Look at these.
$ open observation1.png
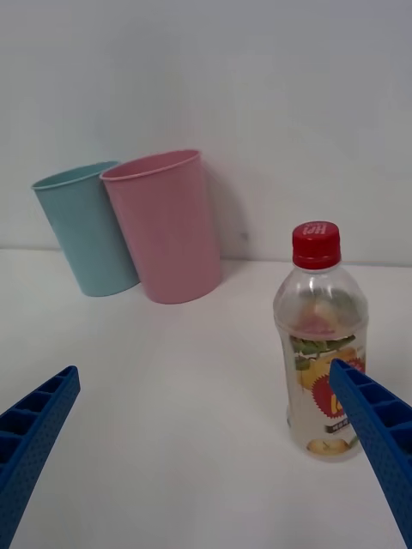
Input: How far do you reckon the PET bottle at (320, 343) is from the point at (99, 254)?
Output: 46.2 centimetres.
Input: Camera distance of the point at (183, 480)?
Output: 30.4 centimetres.
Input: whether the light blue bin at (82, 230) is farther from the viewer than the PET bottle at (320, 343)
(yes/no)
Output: Yes.
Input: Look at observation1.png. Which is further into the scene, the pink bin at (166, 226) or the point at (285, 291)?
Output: The pink bin at (166, 226).
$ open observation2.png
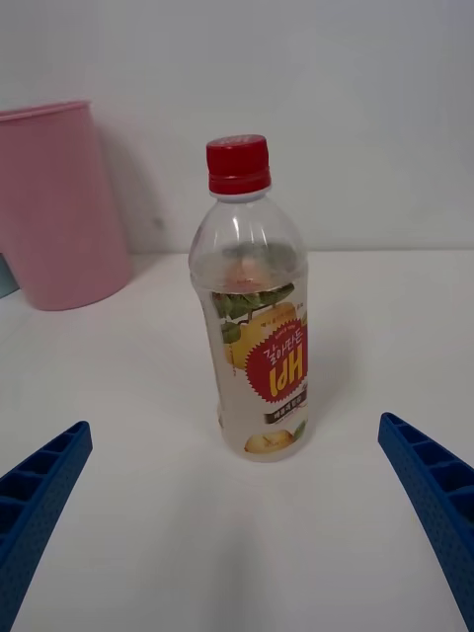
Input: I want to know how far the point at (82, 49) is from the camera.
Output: 46.9 centimetres.
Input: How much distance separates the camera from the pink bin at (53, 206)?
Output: 42.7 centimetres.
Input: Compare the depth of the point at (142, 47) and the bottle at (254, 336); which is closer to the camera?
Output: The bottle at (254, 336).
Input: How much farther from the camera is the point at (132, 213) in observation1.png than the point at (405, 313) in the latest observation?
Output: 9.7 centimetres.
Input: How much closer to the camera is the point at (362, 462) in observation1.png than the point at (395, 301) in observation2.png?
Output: 13.8 centimetres.
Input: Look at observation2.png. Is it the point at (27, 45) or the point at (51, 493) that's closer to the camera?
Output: The point at (51, 493).
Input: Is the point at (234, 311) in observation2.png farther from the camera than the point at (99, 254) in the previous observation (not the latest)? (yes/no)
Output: No.
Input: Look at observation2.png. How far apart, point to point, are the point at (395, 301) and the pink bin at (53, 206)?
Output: 39.0 centimetres.
